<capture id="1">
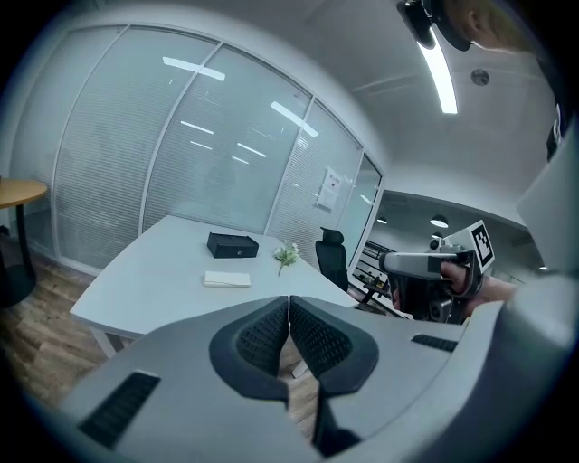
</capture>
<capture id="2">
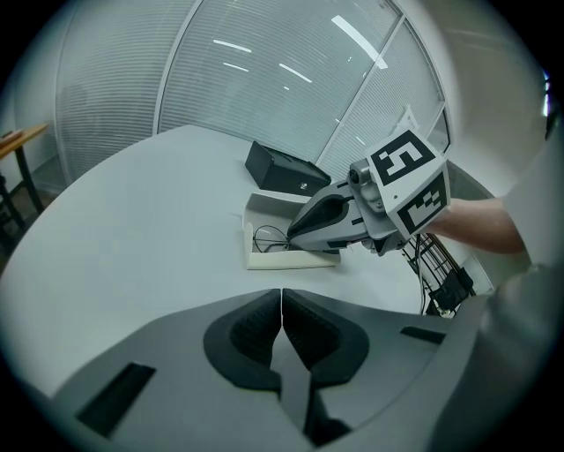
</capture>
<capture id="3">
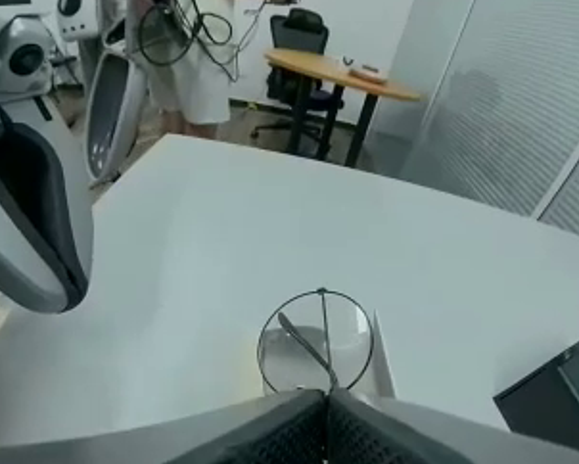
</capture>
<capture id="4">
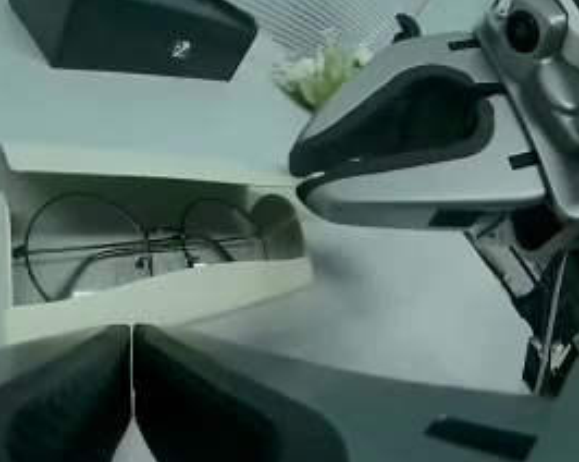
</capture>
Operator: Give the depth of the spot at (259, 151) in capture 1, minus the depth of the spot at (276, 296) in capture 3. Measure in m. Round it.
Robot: 0.9
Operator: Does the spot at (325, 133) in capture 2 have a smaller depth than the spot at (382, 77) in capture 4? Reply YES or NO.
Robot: NO
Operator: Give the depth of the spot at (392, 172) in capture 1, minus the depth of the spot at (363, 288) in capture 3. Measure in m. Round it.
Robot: 2.2
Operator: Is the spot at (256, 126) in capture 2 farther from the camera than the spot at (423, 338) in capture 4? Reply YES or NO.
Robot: YES
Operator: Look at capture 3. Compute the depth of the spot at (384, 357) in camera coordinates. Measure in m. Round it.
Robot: 0.2
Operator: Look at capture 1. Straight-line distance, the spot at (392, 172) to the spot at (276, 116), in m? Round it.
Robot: 2.7
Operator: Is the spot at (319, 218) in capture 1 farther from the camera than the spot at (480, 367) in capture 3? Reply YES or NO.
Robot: YES
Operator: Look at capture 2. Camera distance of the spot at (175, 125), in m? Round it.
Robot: 0.5
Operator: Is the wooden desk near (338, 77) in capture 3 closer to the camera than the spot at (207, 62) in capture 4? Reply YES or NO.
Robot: NO
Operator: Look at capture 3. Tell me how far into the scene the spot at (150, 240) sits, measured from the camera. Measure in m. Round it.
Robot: 0.3
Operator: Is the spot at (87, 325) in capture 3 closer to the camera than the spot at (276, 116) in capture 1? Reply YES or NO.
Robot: YES
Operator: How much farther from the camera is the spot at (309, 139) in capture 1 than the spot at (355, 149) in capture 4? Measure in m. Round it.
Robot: 1.2
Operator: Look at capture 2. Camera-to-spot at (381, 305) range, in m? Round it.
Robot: 0.2
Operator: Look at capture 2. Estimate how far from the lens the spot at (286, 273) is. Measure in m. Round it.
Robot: 0.2
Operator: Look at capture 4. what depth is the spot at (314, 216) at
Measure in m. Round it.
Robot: 0.3
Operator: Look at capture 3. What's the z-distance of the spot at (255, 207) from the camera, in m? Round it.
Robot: 0.4
